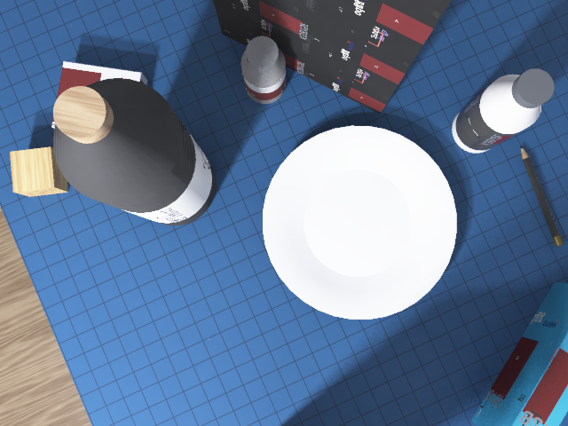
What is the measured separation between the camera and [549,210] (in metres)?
0.653

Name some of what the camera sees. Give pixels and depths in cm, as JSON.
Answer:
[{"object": "pencil", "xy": [541, 199], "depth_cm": 65.4}, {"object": "plate", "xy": [359, 222], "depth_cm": 65.6}]

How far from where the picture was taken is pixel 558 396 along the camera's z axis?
1.828 ft

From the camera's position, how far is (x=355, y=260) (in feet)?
2.140

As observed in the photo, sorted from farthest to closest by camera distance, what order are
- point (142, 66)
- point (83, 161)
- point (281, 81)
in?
point (142, 66), point (281, 81), point (83, 161)

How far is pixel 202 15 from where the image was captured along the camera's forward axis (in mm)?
679

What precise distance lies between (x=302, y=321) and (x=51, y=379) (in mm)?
804

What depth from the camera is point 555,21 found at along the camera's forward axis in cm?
67.9

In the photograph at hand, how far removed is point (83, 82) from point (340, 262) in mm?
324

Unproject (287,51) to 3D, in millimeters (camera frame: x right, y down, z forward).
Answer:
(4, -162, 626)

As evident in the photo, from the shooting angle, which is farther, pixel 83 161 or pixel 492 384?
pixel 492 384

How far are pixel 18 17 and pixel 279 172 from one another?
1.097 ft

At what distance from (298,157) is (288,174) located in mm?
20

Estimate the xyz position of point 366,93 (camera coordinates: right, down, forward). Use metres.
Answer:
(0.083, -0.120, 0.628)

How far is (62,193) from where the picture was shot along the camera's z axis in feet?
2.174

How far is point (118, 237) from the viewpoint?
0.659 m

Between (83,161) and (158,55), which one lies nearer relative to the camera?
(83,161)

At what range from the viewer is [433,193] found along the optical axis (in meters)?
0.646
